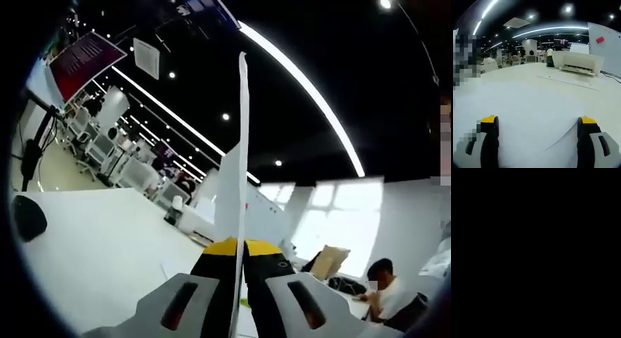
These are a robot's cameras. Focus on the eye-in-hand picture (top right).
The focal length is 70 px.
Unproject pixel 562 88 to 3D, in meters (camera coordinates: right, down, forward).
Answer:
(0.083, 0.014, 0.236)

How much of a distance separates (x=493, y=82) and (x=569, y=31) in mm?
5133

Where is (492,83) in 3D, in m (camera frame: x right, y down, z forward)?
(-0.199, -0.005, 0.289)

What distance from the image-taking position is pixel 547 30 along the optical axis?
3725mm

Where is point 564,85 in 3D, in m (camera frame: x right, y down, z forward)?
(0.101, 0.007, 0.254)

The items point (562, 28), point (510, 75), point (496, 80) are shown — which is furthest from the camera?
point (562, 28)

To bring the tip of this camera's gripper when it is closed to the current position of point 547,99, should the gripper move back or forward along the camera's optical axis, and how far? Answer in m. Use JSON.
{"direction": "forward", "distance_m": 0.052}

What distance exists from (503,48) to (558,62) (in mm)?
5605

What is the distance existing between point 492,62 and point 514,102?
79.27 inches

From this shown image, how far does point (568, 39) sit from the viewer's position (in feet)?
14.09

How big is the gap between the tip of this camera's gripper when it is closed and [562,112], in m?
0.04

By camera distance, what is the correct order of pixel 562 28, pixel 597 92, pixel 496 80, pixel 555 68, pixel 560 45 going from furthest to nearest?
pixel 562 28 > pixel 560 45 > pixel 555 68 > pixel 496 80 > pixel 597 92

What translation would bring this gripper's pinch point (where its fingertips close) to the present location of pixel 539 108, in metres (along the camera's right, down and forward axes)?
(-0.007, -0.006, 0.019)

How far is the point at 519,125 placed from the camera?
105 mm

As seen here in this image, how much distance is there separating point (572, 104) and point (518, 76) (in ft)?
0.97

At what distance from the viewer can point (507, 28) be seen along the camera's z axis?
2.94m

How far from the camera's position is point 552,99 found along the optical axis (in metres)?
0.18

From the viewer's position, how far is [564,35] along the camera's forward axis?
4108 mm

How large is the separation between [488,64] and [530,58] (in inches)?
65.84

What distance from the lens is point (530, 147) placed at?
6.8cm

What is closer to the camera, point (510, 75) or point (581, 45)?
point (510, 75)

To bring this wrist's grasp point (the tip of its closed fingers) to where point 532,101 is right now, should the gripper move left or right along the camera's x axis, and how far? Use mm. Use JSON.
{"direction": "left", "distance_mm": 24}

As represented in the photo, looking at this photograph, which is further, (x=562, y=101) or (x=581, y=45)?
(x=581, y=45)

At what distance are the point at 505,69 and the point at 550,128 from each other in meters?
0.63

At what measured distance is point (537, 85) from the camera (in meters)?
0.26

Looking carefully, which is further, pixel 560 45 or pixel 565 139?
pixel 560 45

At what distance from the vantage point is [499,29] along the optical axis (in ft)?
9.27
